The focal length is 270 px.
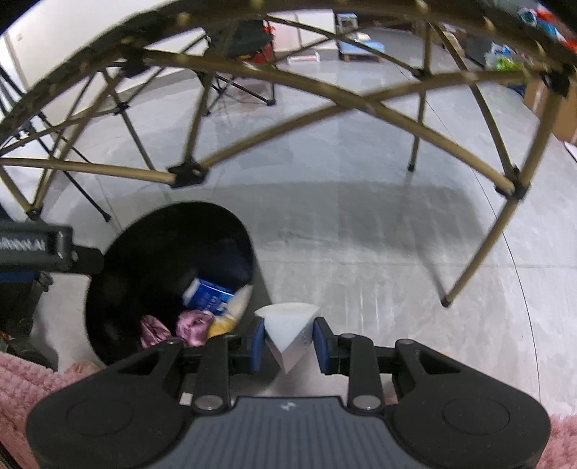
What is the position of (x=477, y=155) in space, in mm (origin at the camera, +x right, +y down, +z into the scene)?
(671, -380, 734)

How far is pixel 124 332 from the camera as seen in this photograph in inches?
11.89

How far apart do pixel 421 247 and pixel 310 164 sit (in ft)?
1.311

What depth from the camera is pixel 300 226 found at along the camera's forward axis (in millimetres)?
626

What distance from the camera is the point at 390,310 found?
0.488 meters

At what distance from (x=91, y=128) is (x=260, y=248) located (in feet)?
6.288

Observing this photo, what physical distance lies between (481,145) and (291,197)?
795 mm

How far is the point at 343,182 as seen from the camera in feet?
2.278

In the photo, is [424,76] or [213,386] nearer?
[213,386]

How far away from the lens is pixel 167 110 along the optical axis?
121.7cm

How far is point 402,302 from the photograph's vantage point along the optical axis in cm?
49.3

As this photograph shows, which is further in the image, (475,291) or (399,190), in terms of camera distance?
(399,190)

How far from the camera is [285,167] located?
2.484 ft

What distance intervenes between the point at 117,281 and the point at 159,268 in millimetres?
78

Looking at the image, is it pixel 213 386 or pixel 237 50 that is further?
pixel 237 50

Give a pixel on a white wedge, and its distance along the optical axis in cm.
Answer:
(286,325), 13.4 cm

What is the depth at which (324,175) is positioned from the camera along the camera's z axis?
2.353 feet

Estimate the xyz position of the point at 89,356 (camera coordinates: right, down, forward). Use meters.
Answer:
(-0.491, 0.232, 0.487)
